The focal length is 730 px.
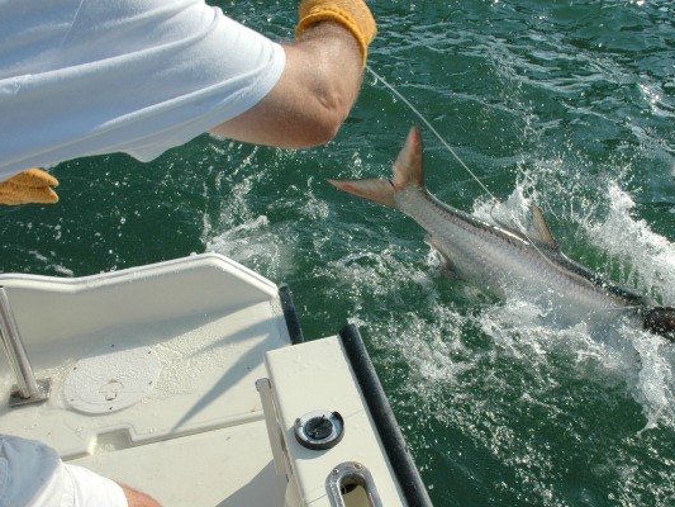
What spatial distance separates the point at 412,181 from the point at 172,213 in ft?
5.43

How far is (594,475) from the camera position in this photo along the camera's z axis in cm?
323

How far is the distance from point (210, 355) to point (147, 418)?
0.36m

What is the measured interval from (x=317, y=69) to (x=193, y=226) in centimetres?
316

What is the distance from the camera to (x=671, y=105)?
5948mm

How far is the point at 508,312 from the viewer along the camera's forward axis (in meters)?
4.03

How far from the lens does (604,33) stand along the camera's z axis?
23.0 ft

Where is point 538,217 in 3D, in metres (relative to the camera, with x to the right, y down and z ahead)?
(1.15, -0.21, 4.13)

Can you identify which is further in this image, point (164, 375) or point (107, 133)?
point (164, 375)

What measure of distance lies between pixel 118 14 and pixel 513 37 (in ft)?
20.6

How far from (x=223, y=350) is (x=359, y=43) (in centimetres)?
151

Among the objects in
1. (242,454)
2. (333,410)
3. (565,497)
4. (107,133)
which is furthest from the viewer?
(565,497)

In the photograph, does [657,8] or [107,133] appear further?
[657,8]

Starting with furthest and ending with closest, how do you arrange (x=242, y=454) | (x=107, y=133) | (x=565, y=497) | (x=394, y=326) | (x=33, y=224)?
1. (x=33, y=224)
2. (x=394, y=326)
3. (x=565, y=497)
4. (x=242, y=454)
5. (x=107, y=133)

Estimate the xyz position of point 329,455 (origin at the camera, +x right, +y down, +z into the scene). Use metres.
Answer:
(-0.02, 0.54, 1.94)

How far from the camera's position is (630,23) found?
719 cm

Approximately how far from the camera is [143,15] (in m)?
1.18

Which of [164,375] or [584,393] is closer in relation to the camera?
[164,375]

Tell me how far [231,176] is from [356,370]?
10.3ft

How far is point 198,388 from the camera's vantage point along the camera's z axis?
280 centimetres

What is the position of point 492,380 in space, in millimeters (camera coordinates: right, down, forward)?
(778, 641, 3658)

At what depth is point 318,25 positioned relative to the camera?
1.84m

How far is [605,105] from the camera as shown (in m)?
5.91
